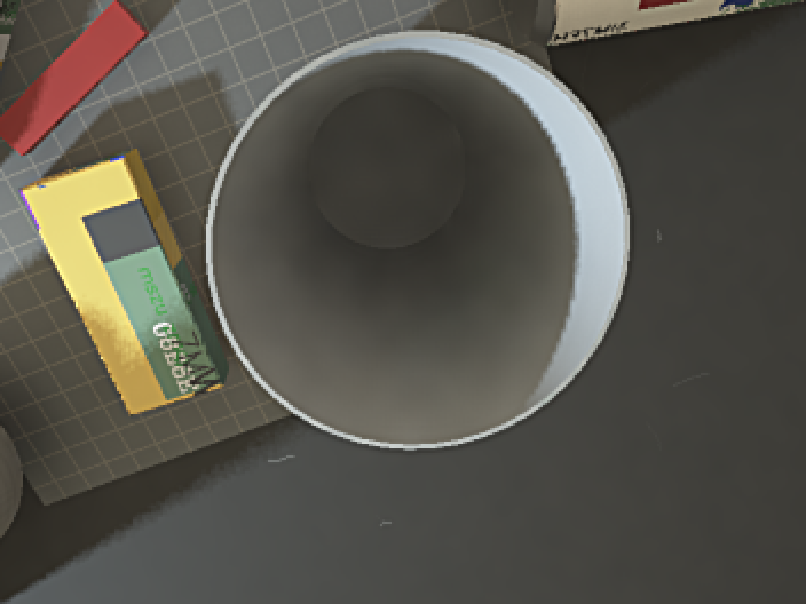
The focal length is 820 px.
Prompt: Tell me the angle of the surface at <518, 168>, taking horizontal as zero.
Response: 82 deg

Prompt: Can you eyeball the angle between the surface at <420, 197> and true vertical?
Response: 90 deg

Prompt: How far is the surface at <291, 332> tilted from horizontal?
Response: 82 deg

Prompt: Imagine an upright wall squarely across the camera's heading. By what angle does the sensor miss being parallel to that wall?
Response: 72 deg

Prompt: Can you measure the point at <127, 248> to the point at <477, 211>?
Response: 12.3 cm

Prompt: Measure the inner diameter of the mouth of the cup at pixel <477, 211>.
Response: 9.1 cm

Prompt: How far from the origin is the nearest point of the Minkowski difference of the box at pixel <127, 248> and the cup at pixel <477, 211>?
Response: 5.1 cm

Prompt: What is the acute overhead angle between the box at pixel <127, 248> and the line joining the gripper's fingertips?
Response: 73 deg

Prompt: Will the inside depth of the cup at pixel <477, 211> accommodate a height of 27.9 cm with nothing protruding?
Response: no

